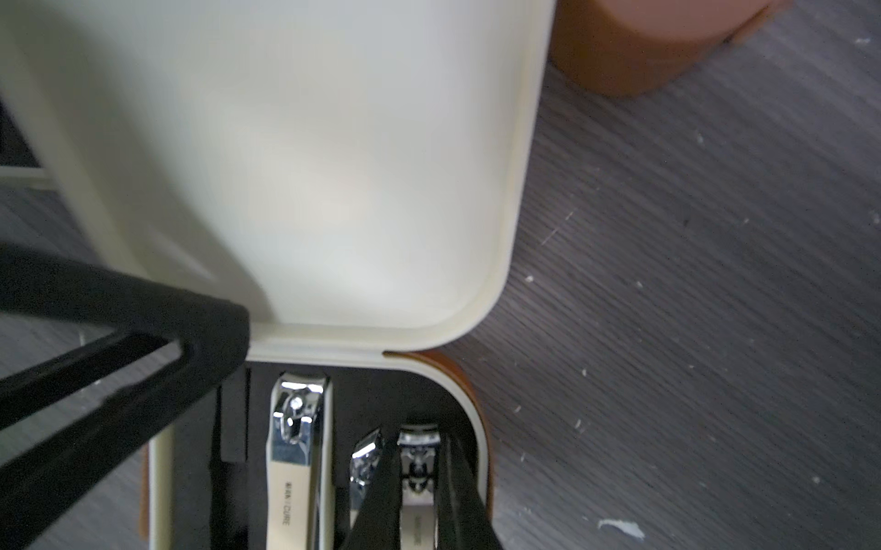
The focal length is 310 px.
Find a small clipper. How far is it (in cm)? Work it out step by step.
Position in the image: (298, 394)
Opposite edges: (266, 461), (320, 464)
Size in pixels = sqrt((320 - 266)^2 + (464 - 461)^2) = 54 px
Physical size ≈ 1.6 cm
Distance = focal length * physical size / size in pixels = 310 * 1.6 / 54 = 9.2 cm
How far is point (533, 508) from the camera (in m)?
0.107
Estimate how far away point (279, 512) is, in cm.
9.2
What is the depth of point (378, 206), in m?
0.082
